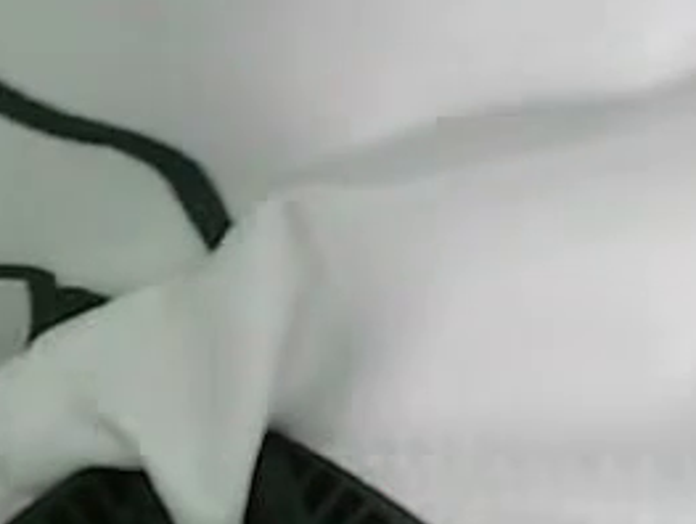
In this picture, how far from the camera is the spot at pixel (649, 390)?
0.140 meters

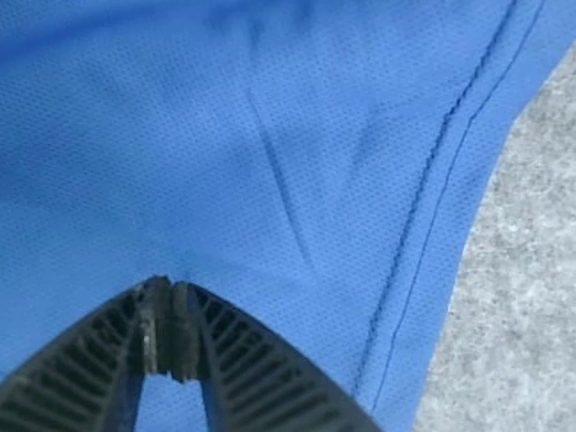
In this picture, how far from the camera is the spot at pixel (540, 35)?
0.173 meters

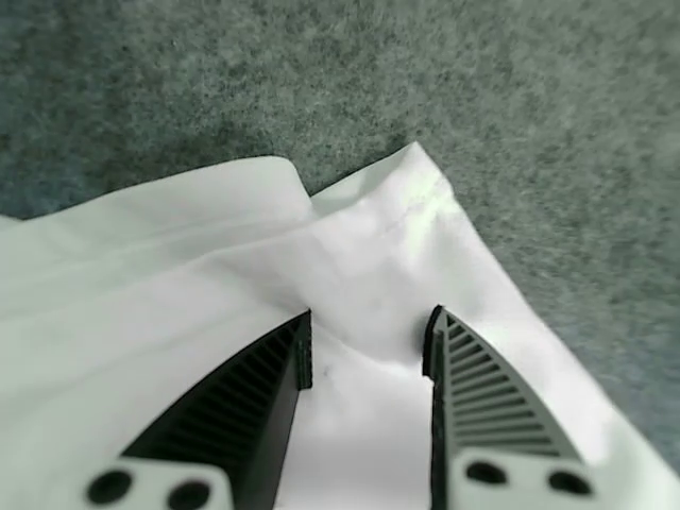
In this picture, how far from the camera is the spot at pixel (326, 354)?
0.153 meters

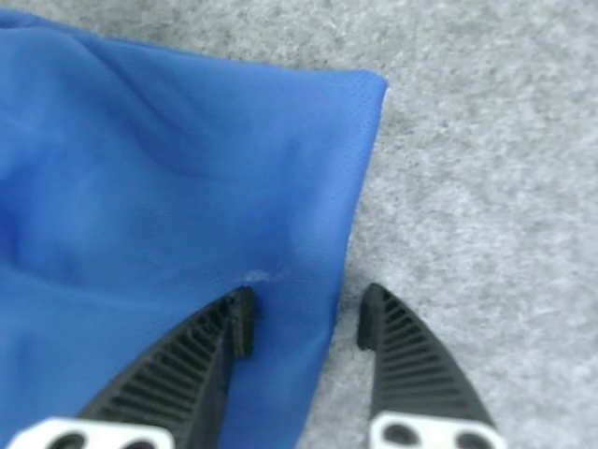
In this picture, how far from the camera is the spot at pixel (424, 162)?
0.137 meters

